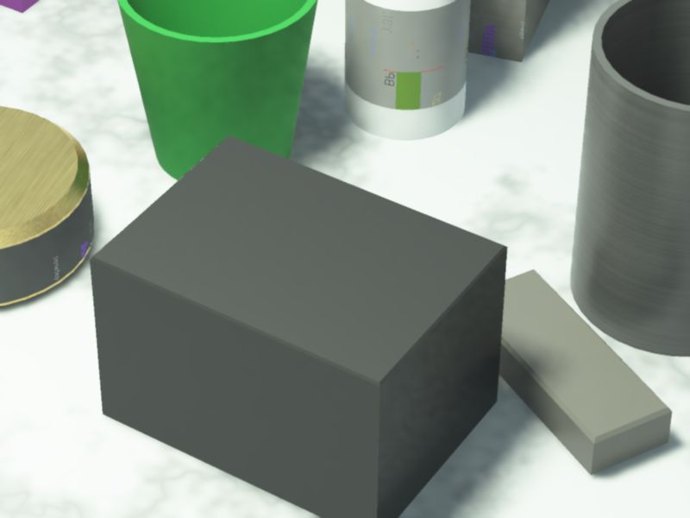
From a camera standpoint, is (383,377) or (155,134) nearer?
(383,377)

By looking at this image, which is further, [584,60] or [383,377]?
[584,60]

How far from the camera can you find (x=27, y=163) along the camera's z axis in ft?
2.75

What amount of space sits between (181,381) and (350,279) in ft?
0.22

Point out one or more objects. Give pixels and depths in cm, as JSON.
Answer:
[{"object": "box", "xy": [299, 331], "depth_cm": 71.7}]

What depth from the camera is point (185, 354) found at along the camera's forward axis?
2.441ft

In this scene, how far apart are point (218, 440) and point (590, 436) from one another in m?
0.12

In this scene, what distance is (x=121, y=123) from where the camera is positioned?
91.7 cm

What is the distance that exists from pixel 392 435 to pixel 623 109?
0.14 metres

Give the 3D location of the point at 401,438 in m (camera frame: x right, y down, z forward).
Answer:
(0.018, 0.057, 0.730)

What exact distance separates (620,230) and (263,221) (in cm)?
12.6

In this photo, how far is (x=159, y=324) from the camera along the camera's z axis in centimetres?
74.3

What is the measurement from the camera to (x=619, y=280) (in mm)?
804

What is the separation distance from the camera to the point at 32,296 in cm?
83.0

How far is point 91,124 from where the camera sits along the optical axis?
0.92 meters

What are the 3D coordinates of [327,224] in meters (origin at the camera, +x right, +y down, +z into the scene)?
(-0.006, -0.011, 0.758)

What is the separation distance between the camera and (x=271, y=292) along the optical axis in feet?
2.40

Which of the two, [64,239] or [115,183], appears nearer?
[64,239]
